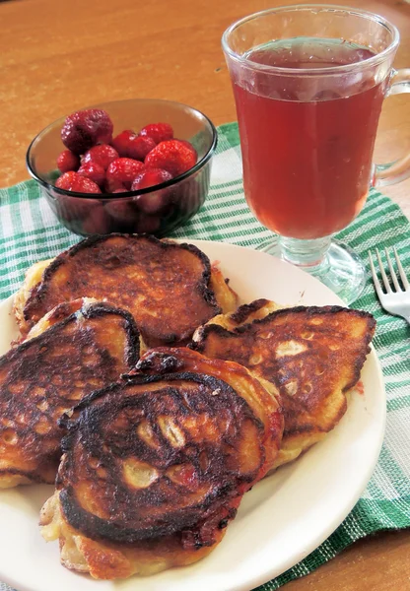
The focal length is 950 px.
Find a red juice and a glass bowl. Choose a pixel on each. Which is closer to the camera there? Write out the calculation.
Red juice: pixel (307, 136), depth ≈ 42.8 cm
Glass bowl: pixel (140, 201), depth ≈ 49.0 cm
Comparison: 42.8 < 49.0
Closer: red juice
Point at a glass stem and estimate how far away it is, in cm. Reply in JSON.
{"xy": [305, 250], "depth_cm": 48.9}
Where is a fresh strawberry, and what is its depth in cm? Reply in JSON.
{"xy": [87, 129], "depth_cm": 51.4}
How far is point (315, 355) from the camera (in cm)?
40.1
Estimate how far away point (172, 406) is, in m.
0.375
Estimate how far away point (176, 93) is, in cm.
64.8
